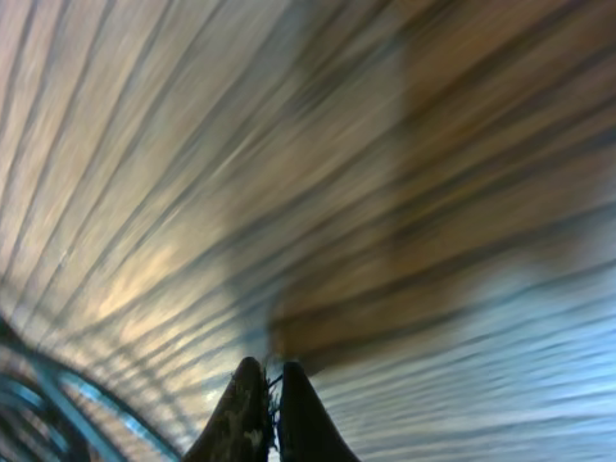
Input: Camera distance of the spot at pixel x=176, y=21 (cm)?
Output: 6.6 centimetres
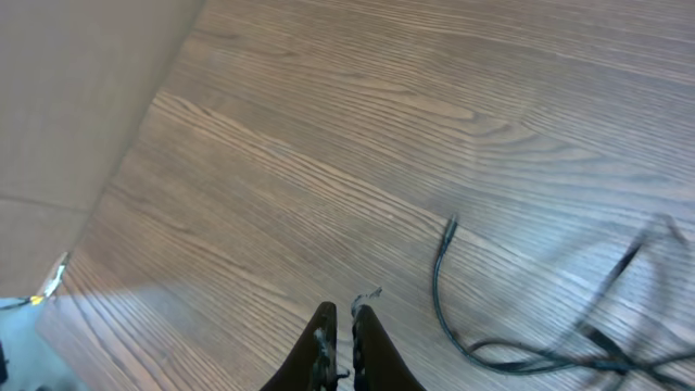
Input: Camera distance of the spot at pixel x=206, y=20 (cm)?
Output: 55.8 centimetres
